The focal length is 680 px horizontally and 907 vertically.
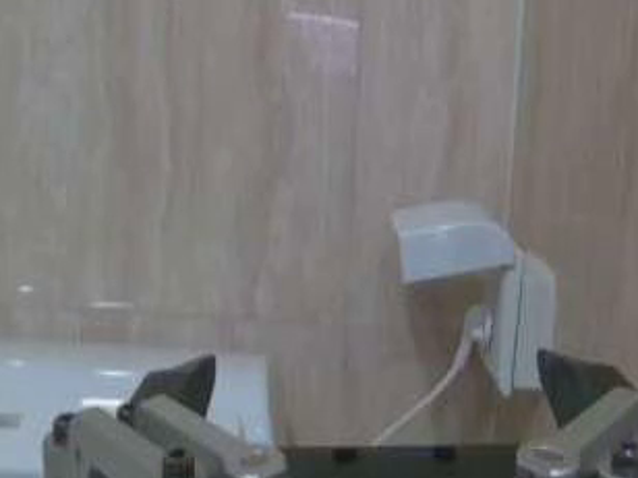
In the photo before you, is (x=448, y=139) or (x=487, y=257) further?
(x=448, y=139)

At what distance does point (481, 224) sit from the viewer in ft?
1.98

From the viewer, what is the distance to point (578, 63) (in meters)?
0.57

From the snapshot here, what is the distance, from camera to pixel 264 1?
0.71 metres

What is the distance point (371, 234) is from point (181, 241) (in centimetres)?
20.8

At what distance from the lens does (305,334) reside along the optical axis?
75.0 centimetres

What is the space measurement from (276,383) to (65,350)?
0.22 metres

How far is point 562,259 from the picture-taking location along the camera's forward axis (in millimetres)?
592

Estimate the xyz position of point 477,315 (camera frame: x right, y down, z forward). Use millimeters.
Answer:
(155, 55, 645)

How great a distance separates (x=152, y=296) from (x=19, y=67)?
229 millimetres

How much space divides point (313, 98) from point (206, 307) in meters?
0.21

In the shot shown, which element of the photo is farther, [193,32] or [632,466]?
[193,32]

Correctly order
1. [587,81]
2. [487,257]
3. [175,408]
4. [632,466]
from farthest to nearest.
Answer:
1. [487,257]
2. [587,81]
3. [175,408]
4. [632,466]

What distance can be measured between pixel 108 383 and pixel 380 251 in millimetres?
301

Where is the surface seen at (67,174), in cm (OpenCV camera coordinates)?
(-26.8, -5.3, 72.8)

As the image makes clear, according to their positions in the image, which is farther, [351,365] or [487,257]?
[351,365]

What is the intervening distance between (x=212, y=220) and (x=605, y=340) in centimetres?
41.4

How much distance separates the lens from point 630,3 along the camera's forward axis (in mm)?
488

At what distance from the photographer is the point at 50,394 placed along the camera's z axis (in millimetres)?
560

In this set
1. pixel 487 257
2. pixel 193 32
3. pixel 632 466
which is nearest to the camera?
pixel 632 466

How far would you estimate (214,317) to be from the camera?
748mm

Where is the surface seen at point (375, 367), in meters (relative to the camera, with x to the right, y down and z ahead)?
(0.065, 0.106, 0.752)

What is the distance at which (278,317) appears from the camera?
749 millimetres
